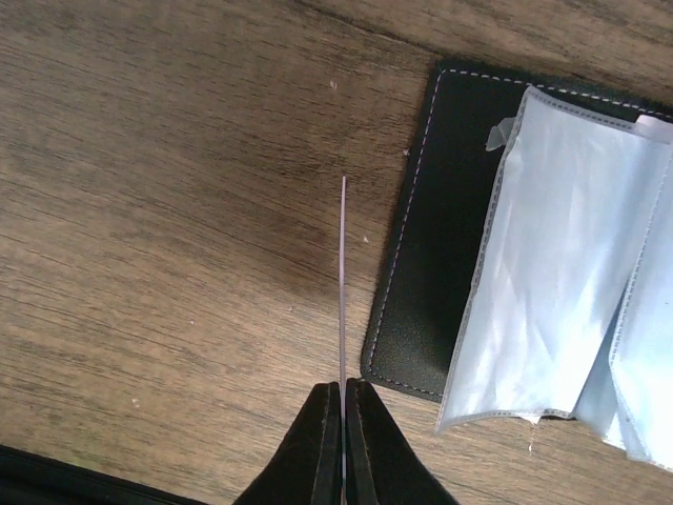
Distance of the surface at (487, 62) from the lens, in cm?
Looks like 11.9cm.
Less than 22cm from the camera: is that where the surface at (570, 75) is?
yes
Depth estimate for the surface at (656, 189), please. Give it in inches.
I'd say 4.5in.
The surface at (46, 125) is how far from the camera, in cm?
Close to 12.8cm.
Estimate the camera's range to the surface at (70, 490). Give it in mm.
That's 165mm.
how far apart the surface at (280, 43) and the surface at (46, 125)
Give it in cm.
About 7.8cm apart.
